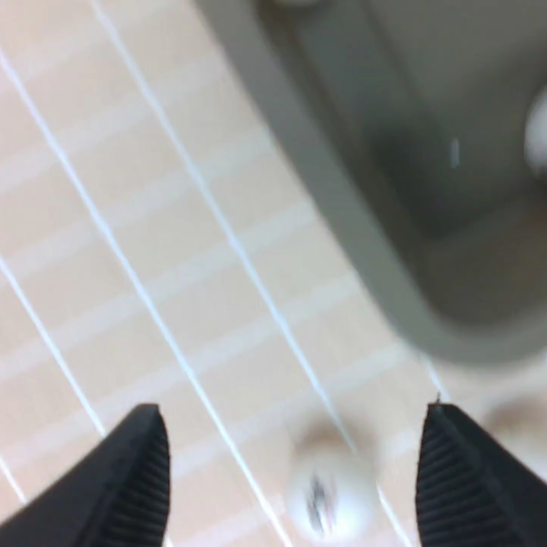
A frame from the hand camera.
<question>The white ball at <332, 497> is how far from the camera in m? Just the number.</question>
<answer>0.301</answer>
